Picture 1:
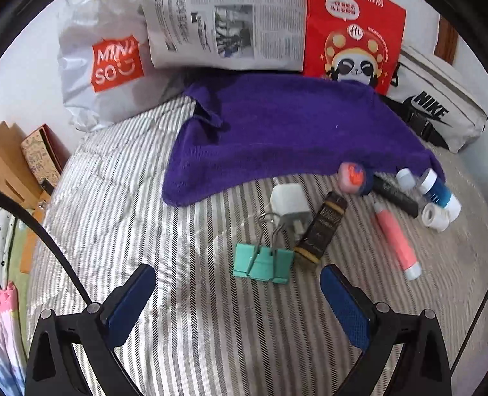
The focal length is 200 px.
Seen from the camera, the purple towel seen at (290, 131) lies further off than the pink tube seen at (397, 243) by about 9.8 cm.
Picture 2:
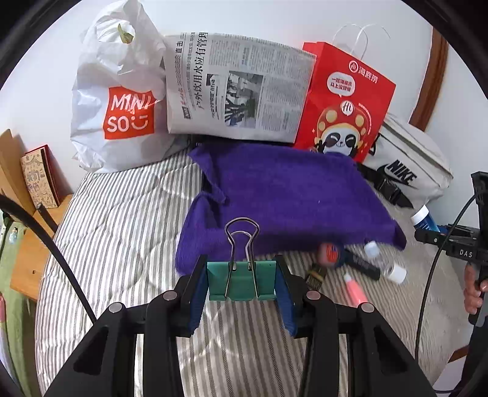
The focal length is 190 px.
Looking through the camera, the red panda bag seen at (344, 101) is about 30.1 cm away.
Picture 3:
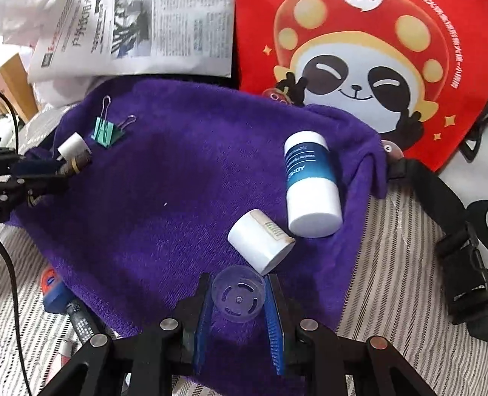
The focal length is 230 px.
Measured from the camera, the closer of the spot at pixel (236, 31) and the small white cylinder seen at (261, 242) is the small white cylinder seen at (261, 242).
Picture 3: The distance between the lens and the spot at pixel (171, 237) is 15.7 cm.
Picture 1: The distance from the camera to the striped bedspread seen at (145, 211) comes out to 17.7 cm.
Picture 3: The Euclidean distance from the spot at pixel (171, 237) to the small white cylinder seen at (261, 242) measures 6.8 cm.
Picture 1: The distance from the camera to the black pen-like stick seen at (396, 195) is 17.4 cm.
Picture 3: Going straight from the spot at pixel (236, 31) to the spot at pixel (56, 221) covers 24.2 cm.
